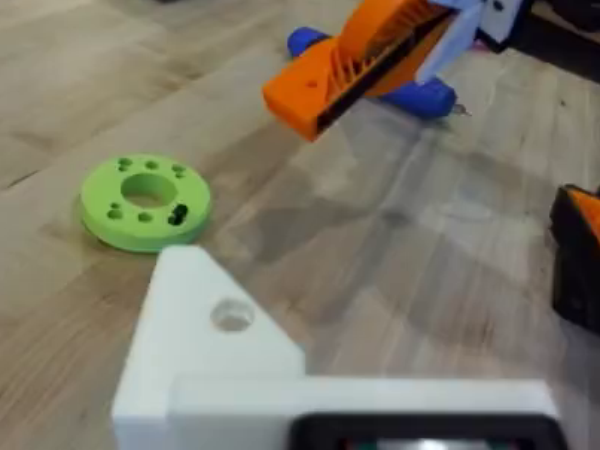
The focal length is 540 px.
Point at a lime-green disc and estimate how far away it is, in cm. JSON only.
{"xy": [145, 194], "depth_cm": 40.1}
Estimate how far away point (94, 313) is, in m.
0.317
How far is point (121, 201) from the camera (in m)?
0.365
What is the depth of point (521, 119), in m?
0.689
